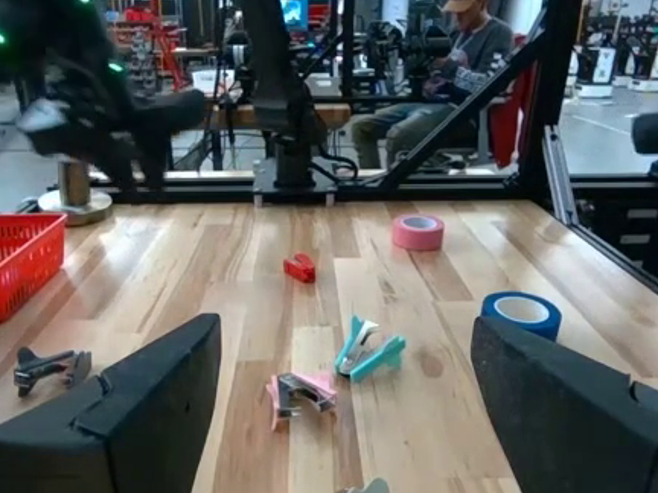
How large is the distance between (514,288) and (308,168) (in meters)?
0.358

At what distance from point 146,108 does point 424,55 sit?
1.723 meters

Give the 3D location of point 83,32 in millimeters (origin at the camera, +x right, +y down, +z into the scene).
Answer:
(-206, -179, 405)

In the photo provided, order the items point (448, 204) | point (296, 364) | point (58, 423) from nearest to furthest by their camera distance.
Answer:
point (58, 423) → point (296, 364) → point (448, 204)

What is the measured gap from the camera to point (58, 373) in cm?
36.6

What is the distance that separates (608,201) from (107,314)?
2.287ft

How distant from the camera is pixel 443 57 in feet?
6.566

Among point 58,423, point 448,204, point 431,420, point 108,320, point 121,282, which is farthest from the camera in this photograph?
point 448,204

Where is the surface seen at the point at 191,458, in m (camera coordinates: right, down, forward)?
(-0.025, 0.038, 0.086)

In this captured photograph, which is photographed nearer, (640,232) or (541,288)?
(541,288)

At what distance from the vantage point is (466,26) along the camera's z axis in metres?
2.365

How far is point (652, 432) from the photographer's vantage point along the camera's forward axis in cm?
6.1

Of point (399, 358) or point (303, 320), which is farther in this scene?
point (303, 320)

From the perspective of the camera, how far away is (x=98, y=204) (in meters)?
0.677

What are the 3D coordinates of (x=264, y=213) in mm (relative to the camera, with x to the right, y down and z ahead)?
(-93, -46, 703)

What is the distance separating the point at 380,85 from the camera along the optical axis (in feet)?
7.315

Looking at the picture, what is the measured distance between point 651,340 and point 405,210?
362 millimetres

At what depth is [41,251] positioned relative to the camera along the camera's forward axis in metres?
0.487

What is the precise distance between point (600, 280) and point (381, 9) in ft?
9.246

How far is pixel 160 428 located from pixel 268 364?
323 mm

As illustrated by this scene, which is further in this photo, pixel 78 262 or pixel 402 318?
pixel 78 262

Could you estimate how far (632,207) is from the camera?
29.62 inches

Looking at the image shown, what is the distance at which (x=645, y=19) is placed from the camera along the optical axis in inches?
156.02
